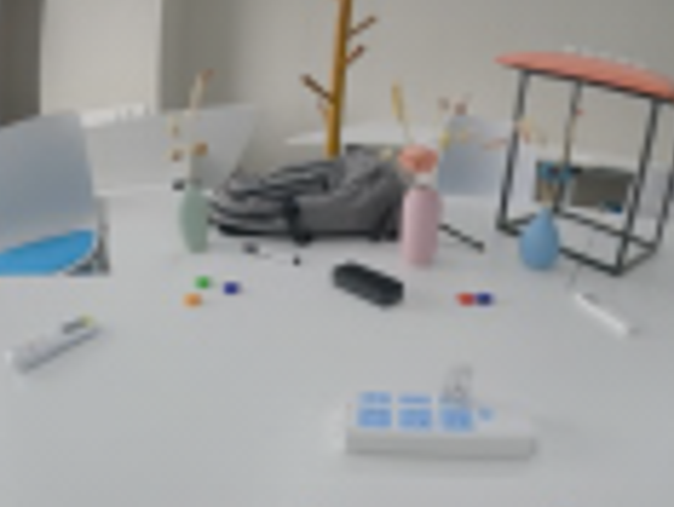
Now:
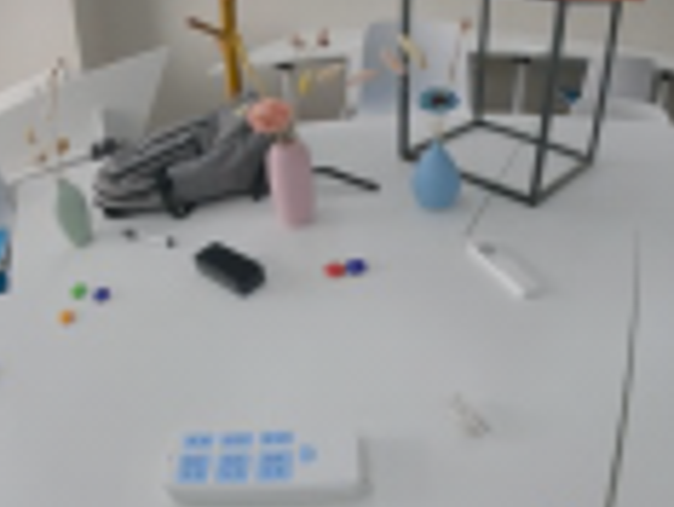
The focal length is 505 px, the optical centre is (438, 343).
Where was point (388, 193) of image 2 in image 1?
[491, 253]
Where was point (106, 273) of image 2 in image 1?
[231, 273]
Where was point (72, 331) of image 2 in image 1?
[197, 312]
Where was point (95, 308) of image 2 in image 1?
[223, 297]
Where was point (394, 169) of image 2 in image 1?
[494, 236]
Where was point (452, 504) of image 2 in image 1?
[606, 465]
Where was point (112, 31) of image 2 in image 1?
[189, 85]
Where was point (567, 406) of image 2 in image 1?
out of view
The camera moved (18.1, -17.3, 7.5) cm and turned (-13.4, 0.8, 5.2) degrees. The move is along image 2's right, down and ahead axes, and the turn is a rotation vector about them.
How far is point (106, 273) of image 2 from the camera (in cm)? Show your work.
Same point in image 1: (231, 273)
Lens distortion: too large to triangulate
Depth by eye: about 77.6 cm
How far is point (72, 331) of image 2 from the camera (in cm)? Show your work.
Same point in image 1: (197, 312)
Lens distortion: too large to triangulate
Depth by eye: about 66.3 cm
